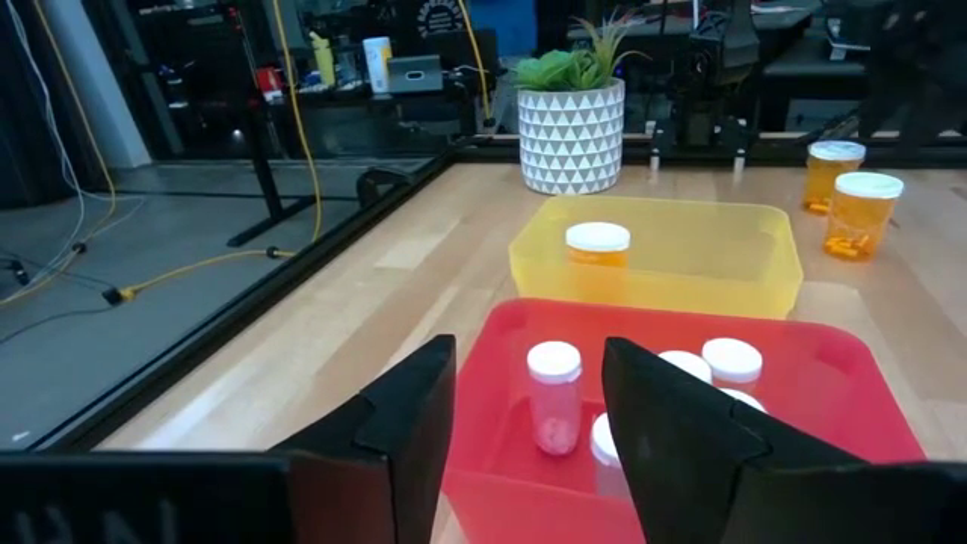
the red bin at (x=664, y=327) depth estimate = 26.6 centimeters
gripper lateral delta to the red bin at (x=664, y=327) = 8.5 centimeters to the right
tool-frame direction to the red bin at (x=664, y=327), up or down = down
